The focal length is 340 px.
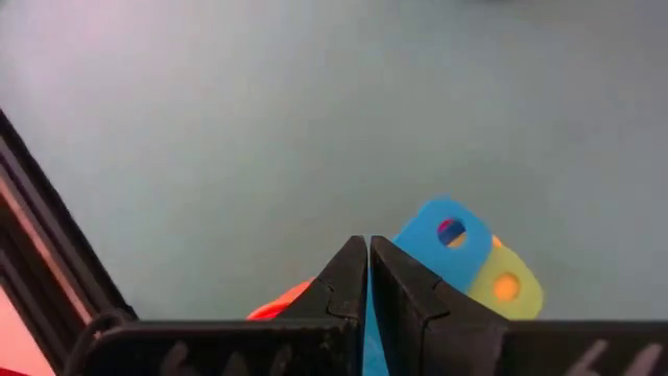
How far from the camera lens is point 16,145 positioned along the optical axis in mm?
249

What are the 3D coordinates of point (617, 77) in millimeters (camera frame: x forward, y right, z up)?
(156, 131, 53)

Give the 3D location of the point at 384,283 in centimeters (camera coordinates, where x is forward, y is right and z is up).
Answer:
(8.1, 1.1, -2.2)

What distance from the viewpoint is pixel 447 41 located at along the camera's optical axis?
0.571ft

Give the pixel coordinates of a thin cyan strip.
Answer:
[366,320]

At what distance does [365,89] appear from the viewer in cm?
18.6

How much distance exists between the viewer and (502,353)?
3.6cm

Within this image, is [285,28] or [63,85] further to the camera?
[63,85]

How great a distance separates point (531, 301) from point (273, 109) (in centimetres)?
16.0

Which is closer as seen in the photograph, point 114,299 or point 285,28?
point 285,28

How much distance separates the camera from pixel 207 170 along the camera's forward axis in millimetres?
213

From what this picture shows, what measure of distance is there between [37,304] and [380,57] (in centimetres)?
29.4

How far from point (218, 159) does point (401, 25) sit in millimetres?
131

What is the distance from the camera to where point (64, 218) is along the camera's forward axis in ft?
0.795

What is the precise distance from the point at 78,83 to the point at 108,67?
2.7 centimetres

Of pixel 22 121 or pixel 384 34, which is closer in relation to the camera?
pixel 384 34

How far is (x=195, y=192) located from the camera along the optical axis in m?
0.216

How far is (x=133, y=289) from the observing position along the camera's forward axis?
233mm
